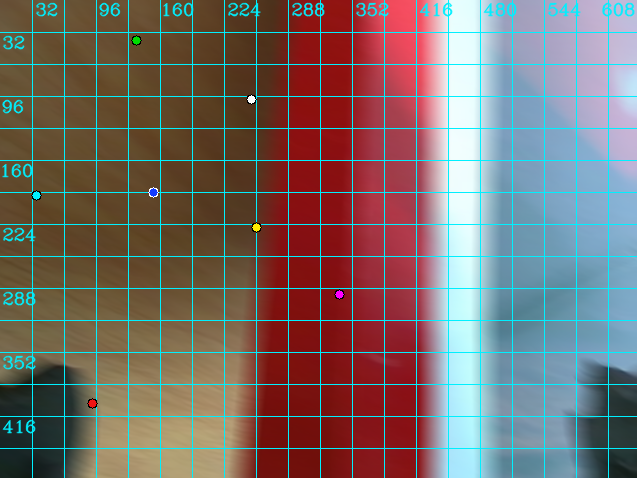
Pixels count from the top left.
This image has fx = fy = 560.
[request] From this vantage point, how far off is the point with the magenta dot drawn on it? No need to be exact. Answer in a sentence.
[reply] The z-distance from the camera to the point with the magenta dot drawn on it is 8 centimeters.
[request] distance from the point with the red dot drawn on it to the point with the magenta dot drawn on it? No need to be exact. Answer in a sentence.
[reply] The estimated distance from the point with the magenta dot drawn on it to the point with the red dot drawn on it is 9 centimeters.
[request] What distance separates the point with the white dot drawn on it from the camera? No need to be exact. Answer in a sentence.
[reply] The camera is separated from the point with the white dot drawn on it by 17 centimeters.
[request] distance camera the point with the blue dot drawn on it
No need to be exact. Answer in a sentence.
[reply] The scene depth at the point with the blue dot drawn on it is 15 centimeters.
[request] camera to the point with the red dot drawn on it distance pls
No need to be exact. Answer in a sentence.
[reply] Relative to the camera, the point with the red dot drawn on it sits at a depth of 14 centimeters.
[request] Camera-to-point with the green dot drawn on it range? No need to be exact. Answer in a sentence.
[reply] Relative to the camera, the point with the green dot drawn on it sits at a depth of 13 centimeters.
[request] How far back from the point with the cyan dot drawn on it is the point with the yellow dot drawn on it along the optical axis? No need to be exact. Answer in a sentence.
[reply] The range offset of the point with the yellow dot drawn on it beyond the point with the cyan dot drawn on it is 7 centimeters.
